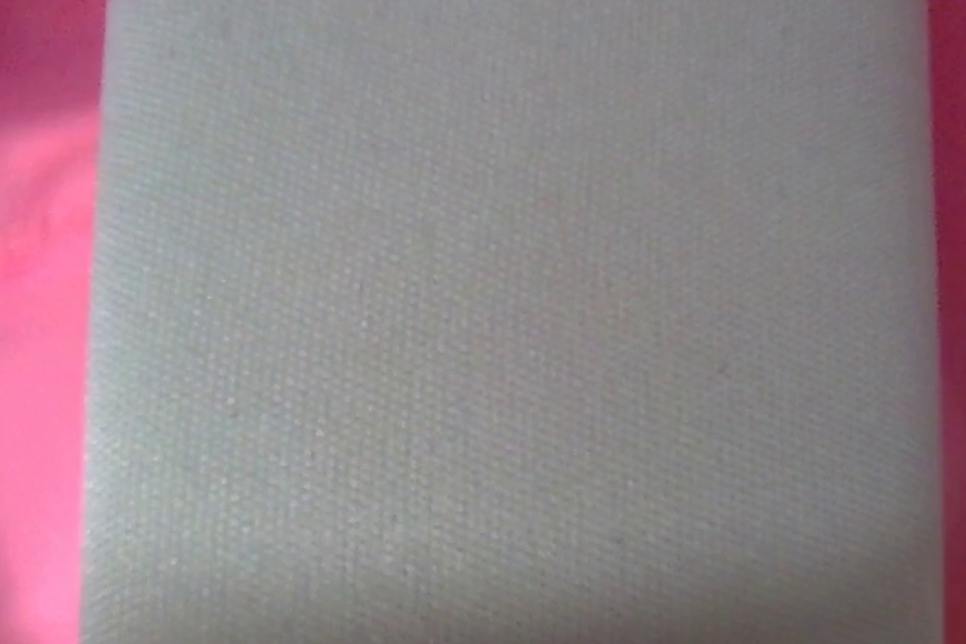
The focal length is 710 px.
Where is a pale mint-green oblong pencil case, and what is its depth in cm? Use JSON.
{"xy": [510, 399], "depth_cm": 5.4}
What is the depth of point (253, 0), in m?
0.055
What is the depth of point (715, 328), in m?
0.055
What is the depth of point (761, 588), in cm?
5.4
